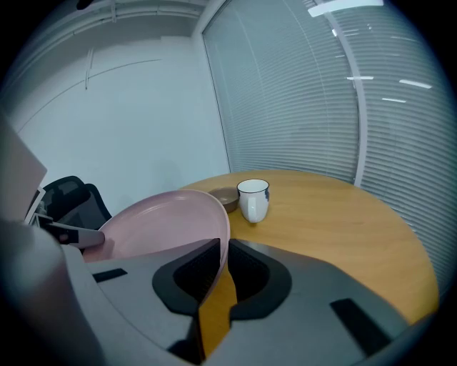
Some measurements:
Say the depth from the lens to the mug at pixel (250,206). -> 0.213 meters
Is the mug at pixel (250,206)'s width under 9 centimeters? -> yep
